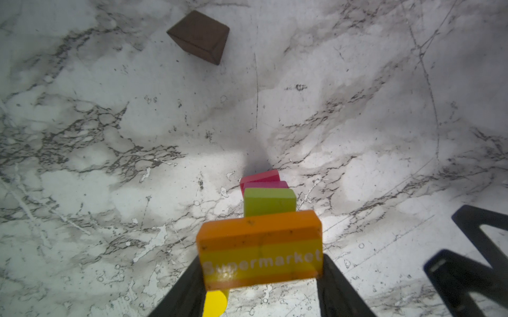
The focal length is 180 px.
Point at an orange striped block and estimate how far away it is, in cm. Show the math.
Location: (254, 250)
Opposite edges: (199, 257), (322, 242)
Size in pixels = sqrt((322 - 199)**2 + (257 - 242)**2) = 124 px
Physical size ~ 5.6 cm
Distance from the camera = focal length * physical size / size in pixels = 180 * 5.6 / 124 = 8.1 cm
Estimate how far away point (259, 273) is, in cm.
8.3
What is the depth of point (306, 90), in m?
0.15
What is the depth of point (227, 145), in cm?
15.3
